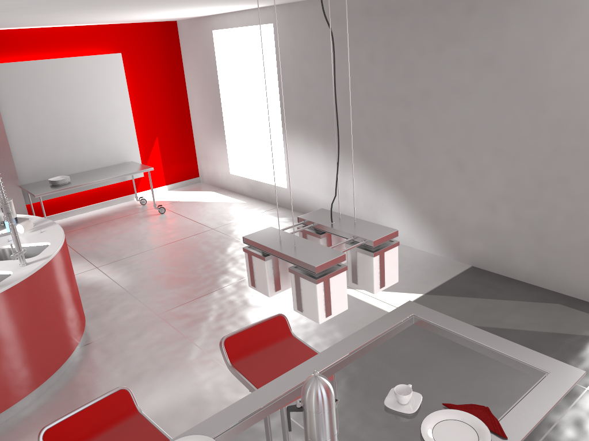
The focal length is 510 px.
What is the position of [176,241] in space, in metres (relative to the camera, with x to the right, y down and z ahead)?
(-1.44, 0.26, 6.21)

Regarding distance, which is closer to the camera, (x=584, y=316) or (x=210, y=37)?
(x=584, y=316)

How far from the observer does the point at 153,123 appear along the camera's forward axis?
26.3 ft

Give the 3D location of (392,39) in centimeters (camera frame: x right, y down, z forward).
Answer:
(95, -176, 494)

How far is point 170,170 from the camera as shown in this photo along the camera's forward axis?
27.5 feet

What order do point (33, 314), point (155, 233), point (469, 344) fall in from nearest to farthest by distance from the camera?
point (469, 344)
point (33, 314)
point (155, 233)

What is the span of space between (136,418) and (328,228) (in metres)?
1.38

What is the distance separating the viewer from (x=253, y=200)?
7530 mm

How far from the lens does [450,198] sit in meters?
4.95

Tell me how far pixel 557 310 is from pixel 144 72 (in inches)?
254

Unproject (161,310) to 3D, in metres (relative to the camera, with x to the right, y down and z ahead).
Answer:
(-1.20, 0.82, 4.60)

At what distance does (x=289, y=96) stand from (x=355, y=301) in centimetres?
300

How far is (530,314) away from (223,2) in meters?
4.01

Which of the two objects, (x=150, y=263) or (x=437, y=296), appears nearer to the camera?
(x=437, y=296)

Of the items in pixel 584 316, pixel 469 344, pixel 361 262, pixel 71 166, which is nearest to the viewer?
pixel 361 262

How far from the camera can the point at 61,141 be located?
6.92 metres

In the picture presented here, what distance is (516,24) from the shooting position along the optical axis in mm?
4015

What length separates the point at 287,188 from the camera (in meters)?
6.92

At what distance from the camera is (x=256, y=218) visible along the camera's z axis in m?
6.77

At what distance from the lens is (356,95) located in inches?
216

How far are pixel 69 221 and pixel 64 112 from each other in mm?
1536

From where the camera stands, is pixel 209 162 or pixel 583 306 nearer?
pixel 583 306

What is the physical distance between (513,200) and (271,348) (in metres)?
2.85
